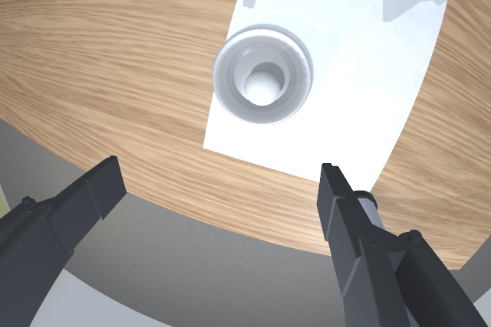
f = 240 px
The gripper's remaining advance to be level with the ball at 261,87 is 0.237 meters.
The separation between the fingertips and the plate at 255,57 measures 0.299 meters.
The gripper's remaining advance to be level with the spot at pixel 148,58 is 0.310 meters.
The TCP must translate sideways to align with the ball at 261,87, by 0.014 meters right.
The sideways and vertical offset from the gripper's axis to the spot at pixel 148,58 is 0.205 meters left and 0.069 meters up.
The off-center distance of the spot at pixel 166,125 from the gripper centerline is 0.180 meters left.
The approach-axis offset between the TCP and the spot at pixel 166,125 is 0.313 meters.
